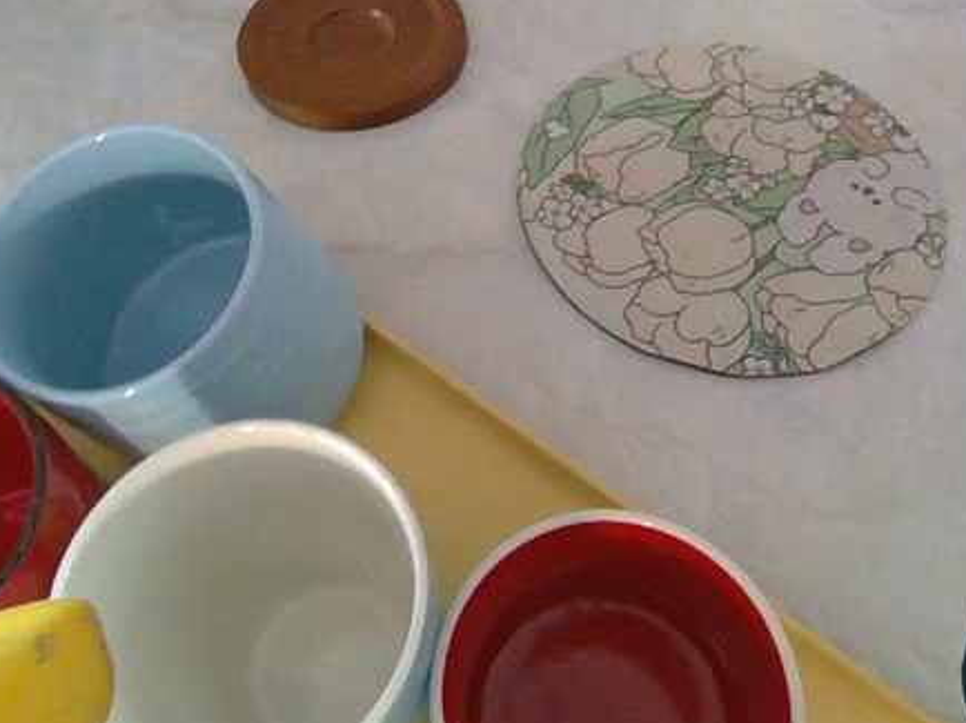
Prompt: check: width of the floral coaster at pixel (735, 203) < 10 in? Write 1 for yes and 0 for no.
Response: 1

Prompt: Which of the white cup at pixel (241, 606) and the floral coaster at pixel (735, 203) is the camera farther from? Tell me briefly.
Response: The farther one is the floral coaster.

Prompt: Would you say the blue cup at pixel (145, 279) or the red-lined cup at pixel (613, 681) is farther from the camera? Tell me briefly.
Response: The blue cup is further away.

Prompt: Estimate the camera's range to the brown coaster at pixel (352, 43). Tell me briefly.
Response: Depth: 16.5 in.

